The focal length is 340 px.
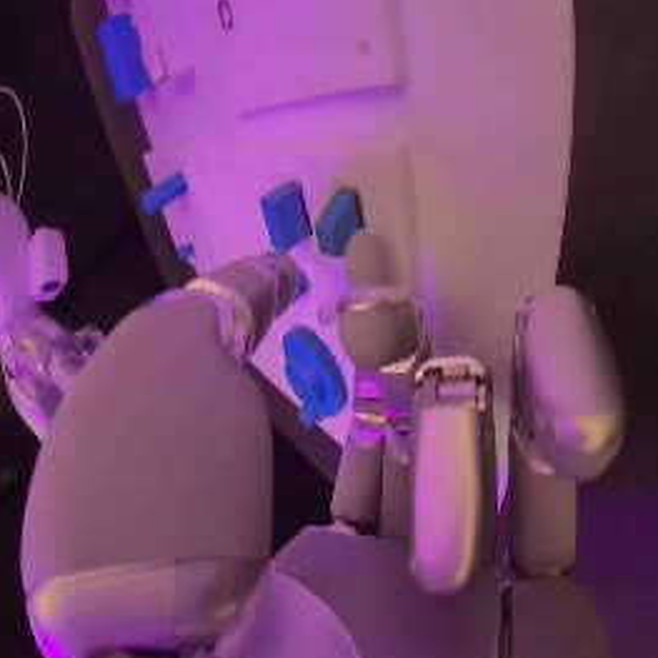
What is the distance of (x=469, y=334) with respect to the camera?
12.0 centimetres

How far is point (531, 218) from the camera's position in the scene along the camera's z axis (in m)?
0.084

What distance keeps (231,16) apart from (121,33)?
15.7 centimetres

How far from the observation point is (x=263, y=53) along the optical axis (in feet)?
0.395

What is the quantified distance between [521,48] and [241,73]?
0.394 feet

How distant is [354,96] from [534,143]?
63 mm

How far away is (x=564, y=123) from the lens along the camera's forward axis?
66 millimetres

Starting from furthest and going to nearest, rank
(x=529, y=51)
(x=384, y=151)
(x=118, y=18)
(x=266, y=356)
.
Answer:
(x=266, y=356), (x=118, y=18), (x=384, y=151), (x=529, y=51)

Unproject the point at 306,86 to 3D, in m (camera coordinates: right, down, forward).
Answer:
(-0.008, -0.073, 0.114)

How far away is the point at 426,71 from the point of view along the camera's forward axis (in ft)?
0.282

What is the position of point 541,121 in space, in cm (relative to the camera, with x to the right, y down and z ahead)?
(5.4, -4.2, 7.0)

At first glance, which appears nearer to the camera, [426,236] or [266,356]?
[426,236]

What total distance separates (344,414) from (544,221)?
19.3cm

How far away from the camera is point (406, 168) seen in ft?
0.346

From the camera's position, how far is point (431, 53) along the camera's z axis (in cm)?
8.2

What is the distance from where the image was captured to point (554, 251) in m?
0.082

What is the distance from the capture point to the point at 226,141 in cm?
18.1

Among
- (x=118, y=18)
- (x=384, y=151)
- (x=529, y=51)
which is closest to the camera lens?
(x=529, y=51)

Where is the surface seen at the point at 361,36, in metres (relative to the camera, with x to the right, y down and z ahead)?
(0.010, -0.072, 0.089)

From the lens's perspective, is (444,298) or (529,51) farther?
(444,298)

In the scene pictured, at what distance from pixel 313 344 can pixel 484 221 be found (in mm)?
134

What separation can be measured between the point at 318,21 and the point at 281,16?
0.020 metres
